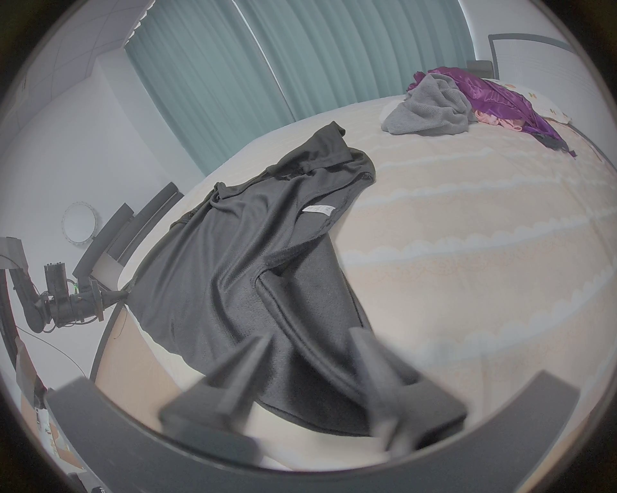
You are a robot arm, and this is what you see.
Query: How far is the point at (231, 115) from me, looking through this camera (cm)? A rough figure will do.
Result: 136
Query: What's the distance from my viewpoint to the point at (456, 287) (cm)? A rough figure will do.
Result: 9
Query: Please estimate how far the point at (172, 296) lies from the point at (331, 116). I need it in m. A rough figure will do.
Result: 0.94
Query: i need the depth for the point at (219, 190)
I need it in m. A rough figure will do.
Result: 0.39
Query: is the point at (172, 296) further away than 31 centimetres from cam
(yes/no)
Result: No
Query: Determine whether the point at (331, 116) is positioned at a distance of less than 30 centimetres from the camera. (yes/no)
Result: No
